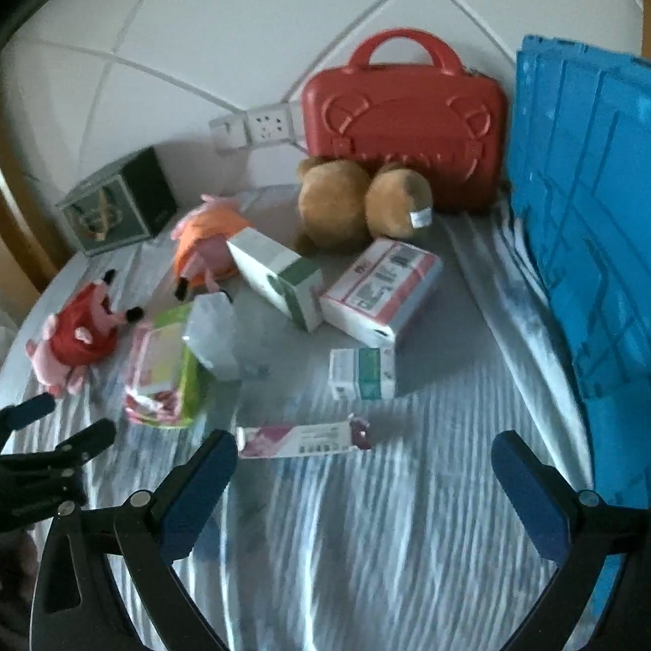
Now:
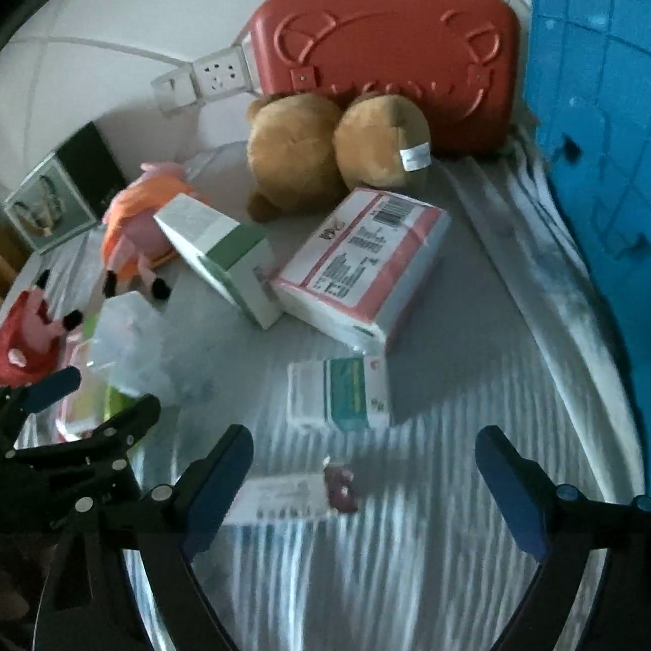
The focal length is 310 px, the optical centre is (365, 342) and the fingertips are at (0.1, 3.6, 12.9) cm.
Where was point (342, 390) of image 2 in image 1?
[365, 366]
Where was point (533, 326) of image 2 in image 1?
[499, 337]
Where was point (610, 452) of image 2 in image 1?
[556, 427]
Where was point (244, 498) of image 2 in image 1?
[290, 439]
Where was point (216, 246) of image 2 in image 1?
[286, 270]
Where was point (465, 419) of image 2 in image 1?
[446, 396]
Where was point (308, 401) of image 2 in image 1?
[343, 372]
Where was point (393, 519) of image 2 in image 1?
[394, 460]
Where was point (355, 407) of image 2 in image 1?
[373, 377]
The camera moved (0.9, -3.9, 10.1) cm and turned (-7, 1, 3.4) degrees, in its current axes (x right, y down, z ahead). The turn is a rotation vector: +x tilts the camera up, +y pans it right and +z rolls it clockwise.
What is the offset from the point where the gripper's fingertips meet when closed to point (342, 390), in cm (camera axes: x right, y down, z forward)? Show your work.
Match in image 1: (365, 366)
Lens distortion: small
Without the rotation = (365, 366) rotated by (7, -1, -3.4) degrees = (360, 328)
Parallax in y = 328 - 390 = -62 px
Pixels from centre = 328 - 342 = -14 px
Depth = (focal length * move down - pixels from centre * move ahead) / parallax = (310 * (-3.9) - (-14) * 10.1) / (-62) = (-1209 - (-141.4)) / (-62) = -1067.6 / (-62) = 17.2 cm
Right of the camera = (x - centre x) * depth / focal length = (342 - 365) * 17.2 / 310 = -1.3 cm
Down from the camera = (y - centre y) * depth / focal length = (390 - 342) * 17.2 / 310 = 2.7 cm
Offset = (right, down, depth) - fingertips = (-1.3, 2.7, 17.2) - (0.1, 3.6, 12.9) = (-1.4, -0.9, 4.3) cm
Between the fingers? no
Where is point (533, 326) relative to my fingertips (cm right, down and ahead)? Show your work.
Match in image 1: (499, 337)
Lens distortion: too large to triangulate
Depth by eye ≈ 20.8 cm
Right of the camera ≈ 12.6 cm
Down from the camera ≈ -1.3 cm
Offset = (right, down, depth) - fingertips = (12.6, -1.3, 20.8) - (0.1, 3.6, 12.9) = (12.5, -4.9, 7.9) cm
Between the fingers? no
